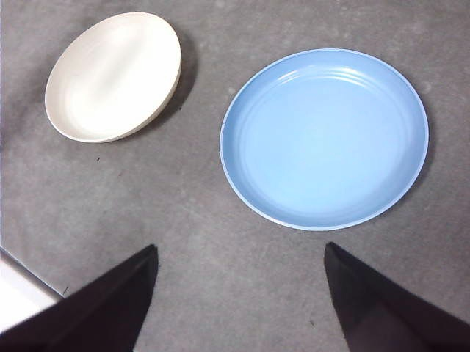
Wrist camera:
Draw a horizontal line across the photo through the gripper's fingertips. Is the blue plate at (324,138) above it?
Yes.
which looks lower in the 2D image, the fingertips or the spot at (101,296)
The spot at (101,296).
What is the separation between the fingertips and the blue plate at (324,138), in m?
0.248 meters.
